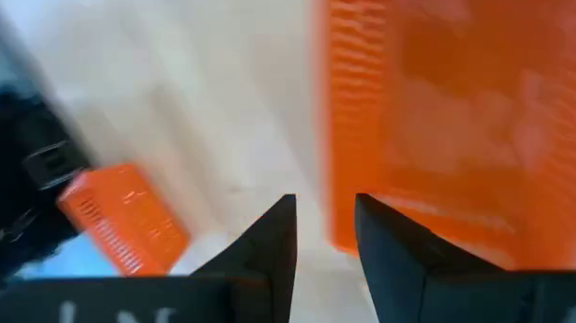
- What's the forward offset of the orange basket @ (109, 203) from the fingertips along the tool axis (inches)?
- Approx. 7.8 inches
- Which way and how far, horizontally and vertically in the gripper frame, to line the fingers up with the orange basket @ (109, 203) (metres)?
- Left 0.220 metres / down 0.109 metres
